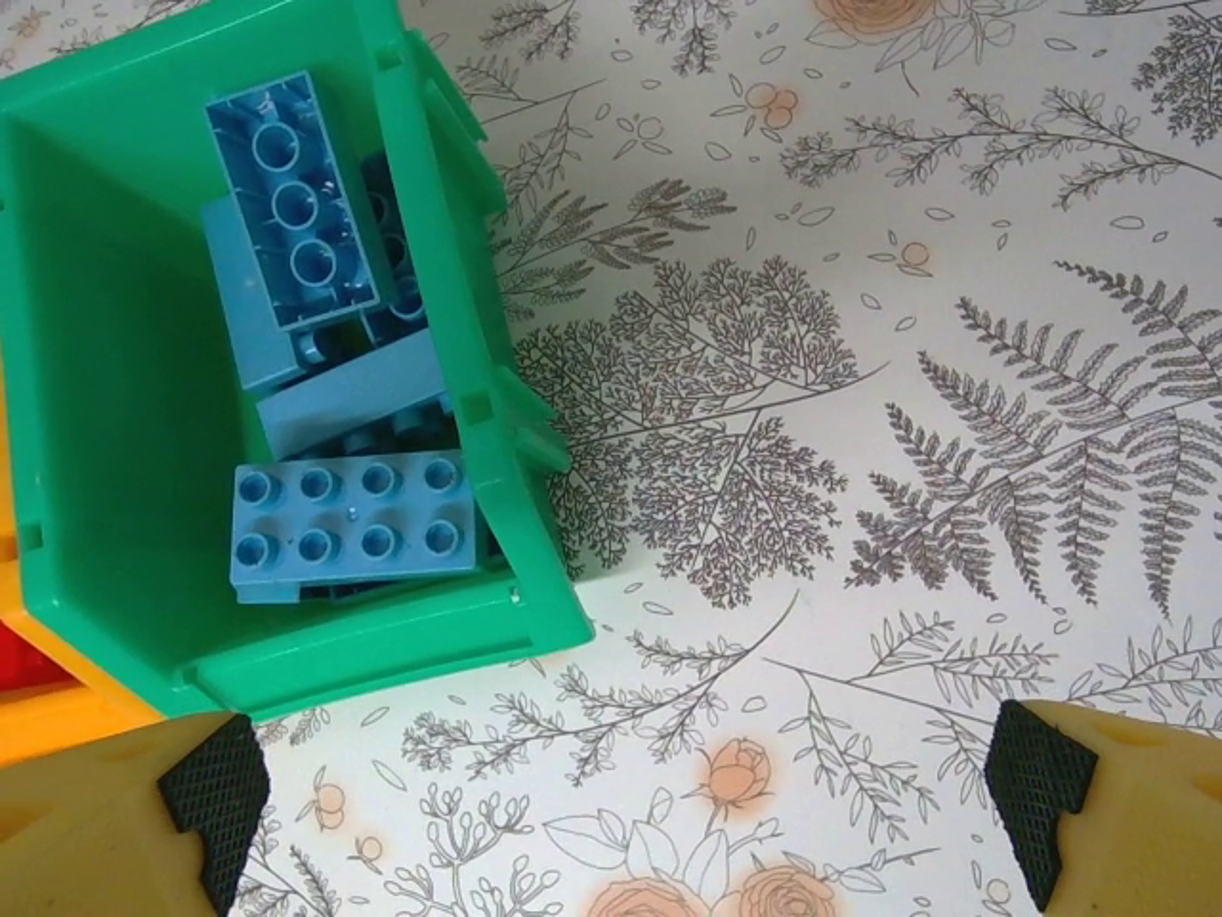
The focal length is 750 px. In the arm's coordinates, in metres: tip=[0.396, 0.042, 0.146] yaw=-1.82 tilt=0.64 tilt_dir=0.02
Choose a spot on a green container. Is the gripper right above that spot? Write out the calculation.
Green container: at (134, 421)
Going straight down, the gripper lands at: (709, 652)
Error right in the image ≈ -0.152 m
Error up in the image ≈ 0.068 m
Image right, in the arm's axes = (cos(yaw), sin(yaw)) = (cos(-1.82), sin(-1.82)) = (-0.247, -0.969)
Image up, in the arm's axes = (-sin(yaw), cos(yaw)) = (0.969, -0.247)
Move = error right * image right + error up * image up = -0.152 * (-0.247, -0.969) + 0.068 * (0.969, -0.247) = (0.103, 0.130) m
New position = tip + move = (0.396, 0.042) + (0.103, 0.130) = (0.499, 0.172) m
Distance to move = sqrt(0.103^2 + 0.130^2) = 0.166 m
Lined up (within 0.02 m)? 0.166 >= 0.02, so no
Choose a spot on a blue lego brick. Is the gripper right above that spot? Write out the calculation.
Blue lego brick: at (346, 524)
Going straight down, the gripper lands at: (709, 652)
Error right in the image ≈ -0.087 m
Error up in the image ≈ 0.037 m
Image right, in the arm's axes = (cos(yaw), sin(yaw)) = (cos(-1.82), sin(-1.82)) = (-0.247, -0.969)
Image up, in the arm's axes = (-sin(yaw), cos(yaw)) = (0.969, -0.247)
Move = error right * image right + error up * image up = -0.087 * (-0.247, -0.969) + 0.037 * (0.969, -0.247) = (0.057, 0.075) m
New position = tip + move = (0.396, 0.042) + (0.057, 0.075) = (0.453, 0.117) m
Distance to move = sqrt(0.057^2 + 0.075^2) = 0.094 m
Lined up (within 0.02 m)? 0.094 >= 0.02, so no
